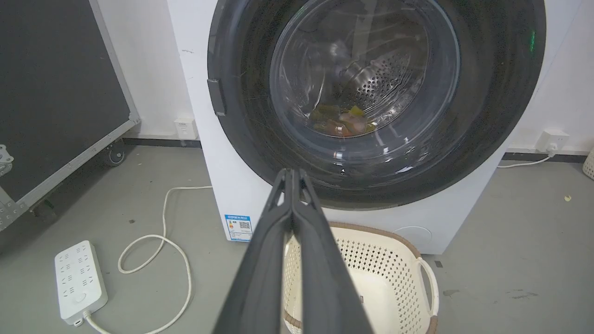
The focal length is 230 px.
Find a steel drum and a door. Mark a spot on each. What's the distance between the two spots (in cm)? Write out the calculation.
Steel drum: at (376, 83), depth ~ 41.3 cm
Door: at (241, 121), depth ~ 40.8 cm
Gap across the image ~ 25.5 cm
Depth gap = 41.3 - 40.8 = 0.5 cm
Straight-line distance = sqrt(gap across the image**2 + depth gap**2) = sqrt(25.5**2 + 0.5**2) = 25.5 cm
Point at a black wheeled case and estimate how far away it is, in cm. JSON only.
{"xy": [56, 93], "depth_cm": 71.5}
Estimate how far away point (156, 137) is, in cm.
115.8
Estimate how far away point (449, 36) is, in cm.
33.4
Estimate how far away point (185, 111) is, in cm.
106.0
